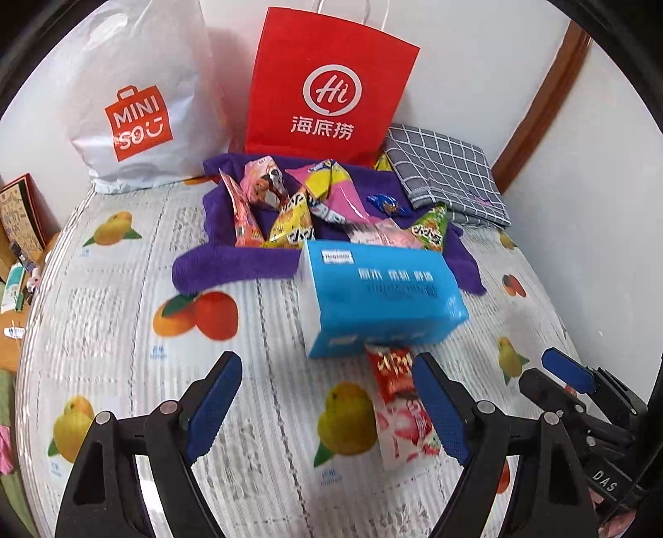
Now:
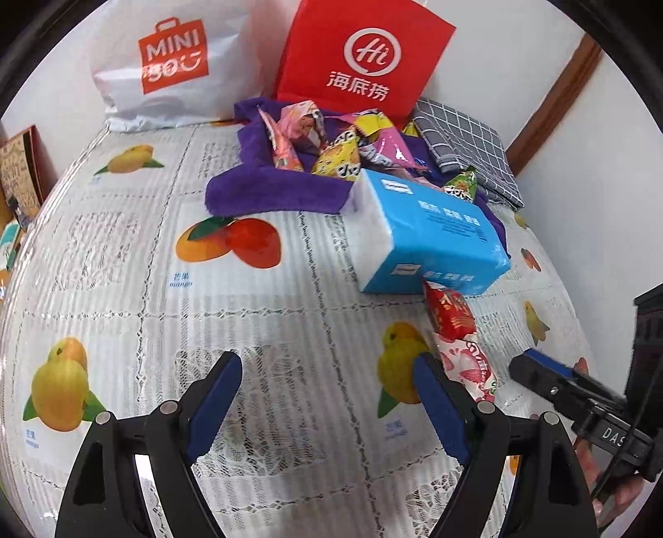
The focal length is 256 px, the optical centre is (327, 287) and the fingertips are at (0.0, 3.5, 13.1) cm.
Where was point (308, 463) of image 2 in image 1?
[255, 497]
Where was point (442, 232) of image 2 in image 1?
[381, 301]
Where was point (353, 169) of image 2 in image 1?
[304, 233]
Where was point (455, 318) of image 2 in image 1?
[393, 381]
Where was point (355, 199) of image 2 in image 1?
[301, 270]
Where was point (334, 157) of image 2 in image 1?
[285, 223]
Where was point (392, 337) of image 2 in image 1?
[334, 397]
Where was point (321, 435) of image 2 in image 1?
[265, 478]
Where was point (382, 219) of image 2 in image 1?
[316, 298]
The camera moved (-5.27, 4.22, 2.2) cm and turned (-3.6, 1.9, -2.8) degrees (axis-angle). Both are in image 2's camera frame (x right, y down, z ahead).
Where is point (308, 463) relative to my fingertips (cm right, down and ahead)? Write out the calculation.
In image 1: (255, 497)
Lens distortion: too large to triangulate
Depth ~ 11.6 cm
Right of the camera ~ -1.0 cm
Down from the camera ~ 9.7 cm
From the fingertips = (right, down, depth) - fingertips = (-1.0, 9.7, 11.6) - (0.0, 3.5, 13.1) = (-1.0, 6.2, -1.5) cm
Is that point where the fingertips would close? no
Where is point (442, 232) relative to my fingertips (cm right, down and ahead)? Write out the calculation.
In image 1: (381, 301)
Lens distortion: too large to triangulate
Depth ~ 17.5 cm
Right of the camera ~ 8.7 cm
Down from the camera ~ -4.1 cm
From the fingertips = (right, down, depth) - fingertips = (8.7, -4.1, 17.5) - (0.0, 3.5, 13.1) = (8.7, -7.6, 4.4) cm
Is that point where the fingertips would close? no
